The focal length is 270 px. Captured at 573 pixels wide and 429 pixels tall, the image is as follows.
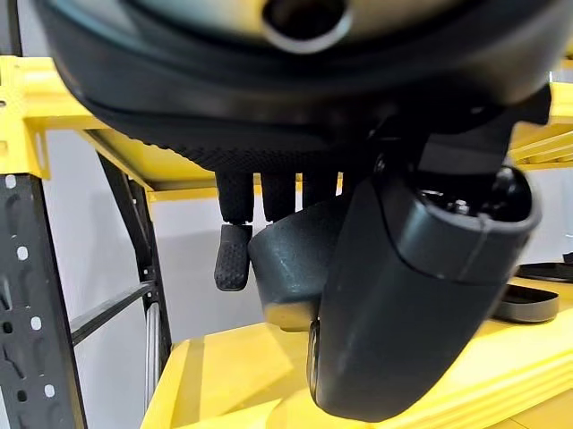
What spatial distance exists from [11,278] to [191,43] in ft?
1.16

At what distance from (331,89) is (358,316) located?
0.05m

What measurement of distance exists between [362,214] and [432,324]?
32 millimetres

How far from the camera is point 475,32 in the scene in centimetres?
4.0

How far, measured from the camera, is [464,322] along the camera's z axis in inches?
2.60

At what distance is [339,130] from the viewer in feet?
0.20

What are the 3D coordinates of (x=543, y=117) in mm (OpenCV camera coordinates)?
(51, -23, 55)

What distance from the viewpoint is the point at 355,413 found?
0.09 metres

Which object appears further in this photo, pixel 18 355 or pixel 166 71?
pixel 18 355

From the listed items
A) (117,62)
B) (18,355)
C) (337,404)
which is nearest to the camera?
(117,62)

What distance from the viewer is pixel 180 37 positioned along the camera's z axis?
4.6cm

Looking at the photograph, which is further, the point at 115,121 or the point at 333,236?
the point at 333,236

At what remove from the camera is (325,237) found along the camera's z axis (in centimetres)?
10.2

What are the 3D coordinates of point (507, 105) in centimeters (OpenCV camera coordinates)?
(4.0, -2.3, 5.1)

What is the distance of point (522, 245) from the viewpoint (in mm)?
58

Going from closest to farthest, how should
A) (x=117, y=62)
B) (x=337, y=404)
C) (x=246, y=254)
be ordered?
(x=117, y=62), (x=337, y=404), (x=246, y=254)

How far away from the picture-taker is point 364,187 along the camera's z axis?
68 millimetres

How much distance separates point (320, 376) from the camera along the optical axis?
9.0 centimetres

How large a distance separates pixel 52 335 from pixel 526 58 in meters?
0.40

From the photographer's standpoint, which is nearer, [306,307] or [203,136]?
[203,136]

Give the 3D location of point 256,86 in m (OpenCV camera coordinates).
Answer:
(-0.008, -0.026, 0.050)

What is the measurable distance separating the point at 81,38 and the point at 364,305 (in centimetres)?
7.9

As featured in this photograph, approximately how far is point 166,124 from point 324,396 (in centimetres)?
9.4
